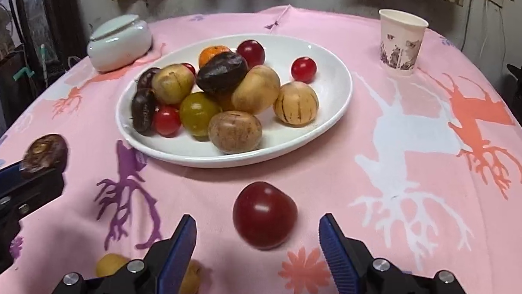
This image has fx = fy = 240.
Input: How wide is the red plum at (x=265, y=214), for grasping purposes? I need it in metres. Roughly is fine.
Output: 0.04 metres.
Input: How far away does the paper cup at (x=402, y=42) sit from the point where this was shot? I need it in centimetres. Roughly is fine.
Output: 24 centimetres.
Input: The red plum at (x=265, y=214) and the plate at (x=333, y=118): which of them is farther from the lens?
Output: The plate.
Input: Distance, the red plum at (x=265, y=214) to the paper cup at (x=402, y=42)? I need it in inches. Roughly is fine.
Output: 11 inches.
